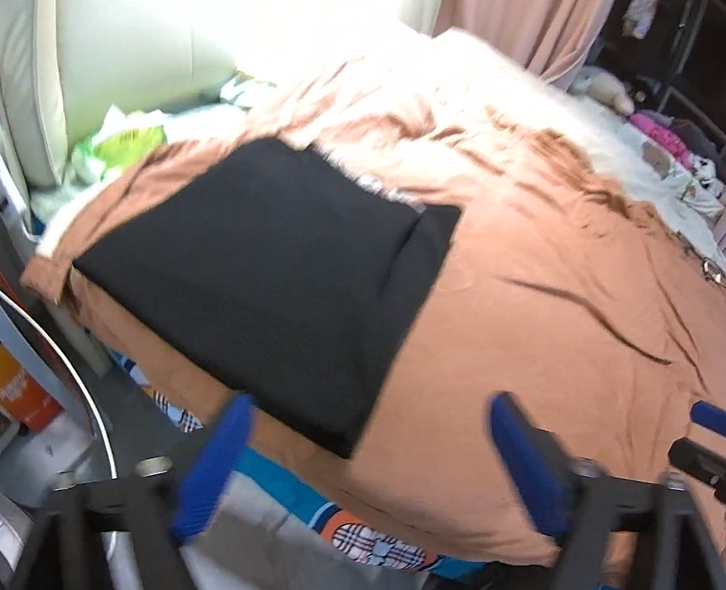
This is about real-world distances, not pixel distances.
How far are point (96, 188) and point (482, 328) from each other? 18.0 in
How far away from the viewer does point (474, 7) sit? 43.6 in
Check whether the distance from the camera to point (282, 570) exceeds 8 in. yes
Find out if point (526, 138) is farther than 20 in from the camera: yes
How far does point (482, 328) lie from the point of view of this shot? 12.7 in
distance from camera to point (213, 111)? 22.3 in
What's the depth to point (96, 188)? 12.3 in
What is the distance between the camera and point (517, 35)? 44.0 in
